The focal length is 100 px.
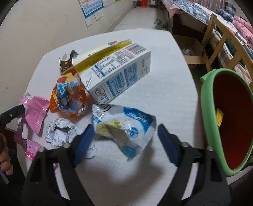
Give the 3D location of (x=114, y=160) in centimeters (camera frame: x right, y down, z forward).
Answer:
(-1.8, 9.1, 12.6)

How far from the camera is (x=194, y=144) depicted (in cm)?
11.5

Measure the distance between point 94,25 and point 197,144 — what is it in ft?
3.72

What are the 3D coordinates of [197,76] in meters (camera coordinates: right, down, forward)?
(0.610, -0.193, 0.646)

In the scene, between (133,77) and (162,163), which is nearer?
(162,163)

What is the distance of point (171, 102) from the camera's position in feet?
0.49

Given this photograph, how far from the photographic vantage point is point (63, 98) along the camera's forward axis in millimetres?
99

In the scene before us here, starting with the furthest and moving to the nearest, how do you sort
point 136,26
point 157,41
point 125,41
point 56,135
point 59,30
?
1. point 136,26
2. point 59,30
3. point 157,41
4. point 125,41
5. point 56,135

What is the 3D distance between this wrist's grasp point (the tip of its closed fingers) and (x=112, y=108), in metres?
0.03

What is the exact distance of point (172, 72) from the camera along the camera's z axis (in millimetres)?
173

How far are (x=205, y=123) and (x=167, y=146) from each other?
8.6cm

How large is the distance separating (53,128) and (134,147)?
0.12 m

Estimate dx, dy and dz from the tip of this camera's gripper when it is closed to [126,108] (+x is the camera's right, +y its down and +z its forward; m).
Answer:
(0.000, -0.024, -0.002)

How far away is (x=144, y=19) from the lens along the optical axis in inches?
46.85

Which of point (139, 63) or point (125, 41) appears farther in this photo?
point (125, 41)

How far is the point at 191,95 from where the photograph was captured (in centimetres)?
14.9

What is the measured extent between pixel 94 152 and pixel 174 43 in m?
0.30

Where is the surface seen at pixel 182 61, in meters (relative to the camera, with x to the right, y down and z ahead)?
(0.131, -0.087, 0.183)

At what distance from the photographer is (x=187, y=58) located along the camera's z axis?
0.51m

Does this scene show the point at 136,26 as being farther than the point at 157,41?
Yes

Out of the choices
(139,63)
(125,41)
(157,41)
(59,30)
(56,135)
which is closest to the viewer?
(56,135)

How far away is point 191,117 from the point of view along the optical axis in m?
0.14

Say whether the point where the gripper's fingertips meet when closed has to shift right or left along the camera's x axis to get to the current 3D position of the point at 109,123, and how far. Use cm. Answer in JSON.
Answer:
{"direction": "left", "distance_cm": 2.0}

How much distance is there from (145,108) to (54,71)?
278 millimetres

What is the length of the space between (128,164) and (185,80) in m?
0.18

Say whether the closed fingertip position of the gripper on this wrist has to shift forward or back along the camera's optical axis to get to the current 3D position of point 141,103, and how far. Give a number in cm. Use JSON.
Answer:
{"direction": "forward", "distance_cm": 2.7}

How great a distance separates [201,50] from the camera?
48.2cm
